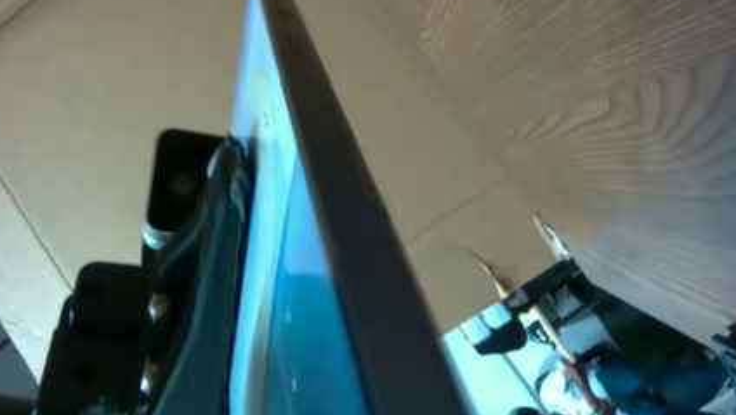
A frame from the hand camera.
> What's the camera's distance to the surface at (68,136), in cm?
88.5cm
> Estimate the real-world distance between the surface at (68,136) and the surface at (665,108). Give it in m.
0.861m
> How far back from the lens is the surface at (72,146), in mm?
885mm
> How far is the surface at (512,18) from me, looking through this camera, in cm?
43.6cm
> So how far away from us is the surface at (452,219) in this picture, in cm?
87.0cm
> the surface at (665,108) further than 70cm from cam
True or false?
False
